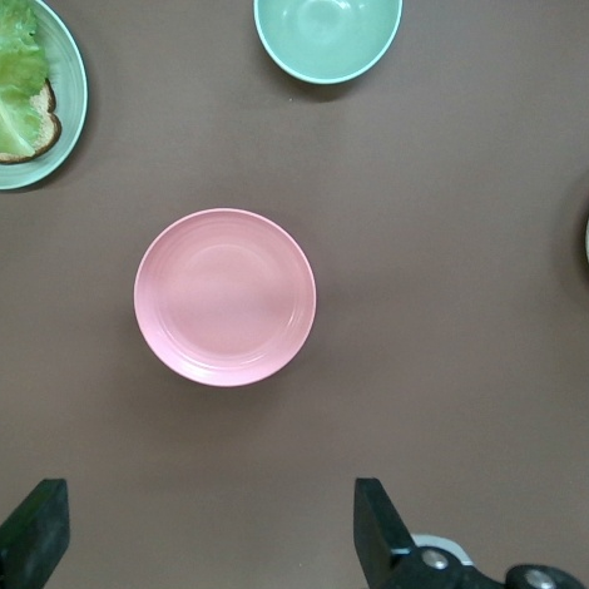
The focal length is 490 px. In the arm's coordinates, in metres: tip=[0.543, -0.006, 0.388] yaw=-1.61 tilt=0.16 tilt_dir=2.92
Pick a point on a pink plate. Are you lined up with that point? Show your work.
Pink plate: pixel (223, 291)
Going straight down, the gripper lands at: (244, 276)
Gap right in the image: about -0.024 m
Gap up in the image: about -0.017 m
Image right, in the arm's axes = (cos(yaw), sin(yaw)) = (cos(-1.61), sin(-1.61)) = (-0.039, -0.999)
Image up, in the arm's axes = (-sin(yaw), cos(yaw)) = (0.999, -0.039)
Move = gap right * image right + gap up * image up = -0.024 * (-0.039, -0.999) + (-0.017) * (0.999, -0.039) = (-0.016, 0.025) m
Target = tip + move = (0.543, -0.006) + (-0.016, 0.025) = (0.527, 0.019) m
Distance to move = sqrt((-0.016)^2 + 0.025^2) = 0.030 m
Lined up (within 0.02 m)? 0.030 >= 0.02, so no
